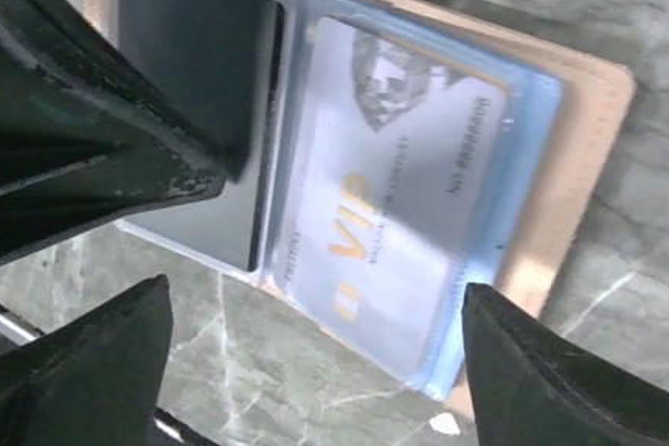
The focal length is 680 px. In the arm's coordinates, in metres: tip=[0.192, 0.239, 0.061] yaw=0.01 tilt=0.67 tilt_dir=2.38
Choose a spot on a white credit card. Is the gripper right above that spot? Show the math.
White credit card: pixel (393, 135)
Spot straight below the gripper: (388, 229)
Error right in the image ~ 0.000 m
Error up in the image ~ 0.026 m
Image right, in the arm's axes = (cos(yaw), sin(yaw)) = (cos(0.01), sin(0.01)) = (1.000, 0.010)
Image up, in the arm's axes = (-sin(yaw), cos(yaw)) = (-0.010, 1.000)
Move = error right * image right + error up * image up = 0.000 * (1.000, 0.010) + 0.026 * (-0.010, 1.000) = (0.000, 0.026) m
New position = tip + move = (0.192, 0.239) + (0.000, 0.026) = (0.192, 0.265) m
Length of the move = sqrt(0.000**2 + 0.026**2) = 0.026 m
Lined up (within 0.02 m)? 0.026 >= 0.02, so no
